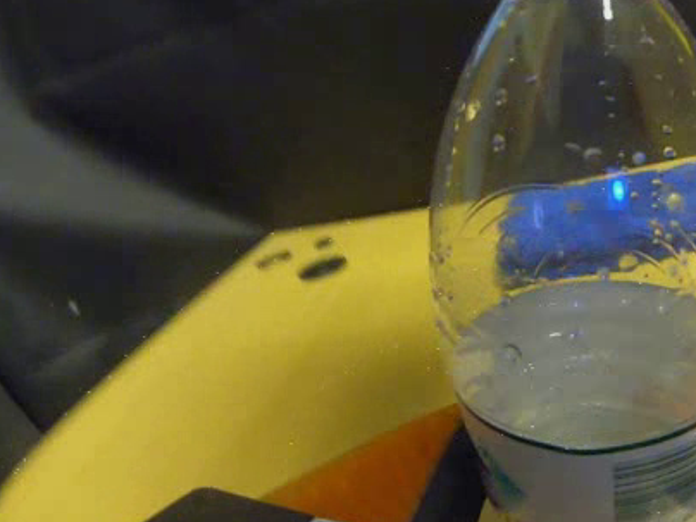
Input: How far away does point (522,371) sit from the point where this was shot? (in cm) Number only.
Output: 9.0
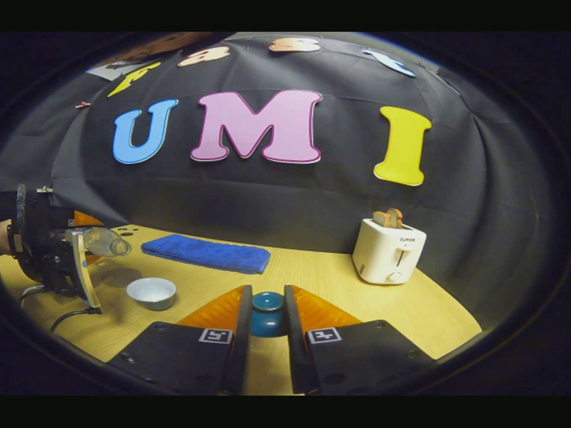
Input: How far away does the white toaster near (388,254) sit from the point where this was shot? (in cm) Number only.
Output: 33.4
